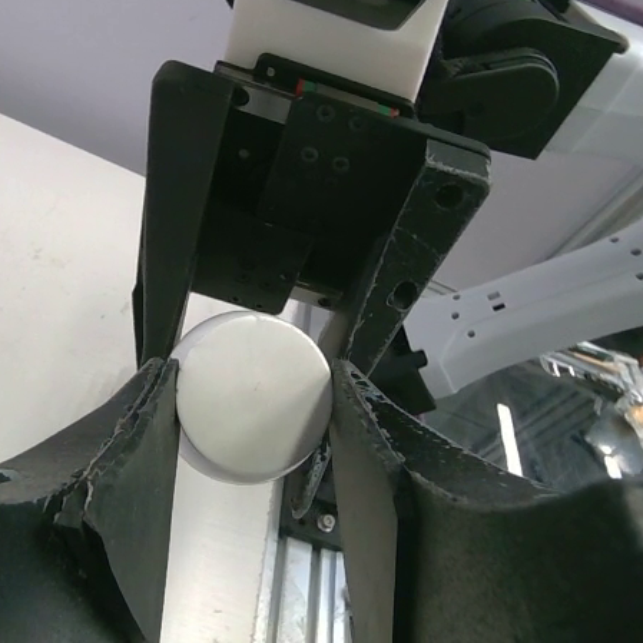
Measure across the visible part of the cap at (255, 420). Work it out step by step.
Real size ≈ 4.2 cm
Edges: (247, 311), (260, 483)
Size in the image = sqrt((260 - 247)^2 + (483 - 311)^2) = 172 px
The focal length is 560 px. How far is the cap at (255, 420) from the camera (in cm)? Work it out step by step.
Depth = focal length * real size / size in the image = 560 * 4.2 / 172 = 13.7 cm
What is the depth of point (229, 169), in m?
0.19
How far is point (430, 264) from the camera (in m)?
0.17
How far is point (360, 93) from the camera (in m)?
0.17
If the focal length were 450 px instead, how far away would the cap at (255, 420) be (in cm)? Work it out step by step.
Depth = focal length * real size / size in the image = 450 * 4.2 / 172 = 11.0 cm
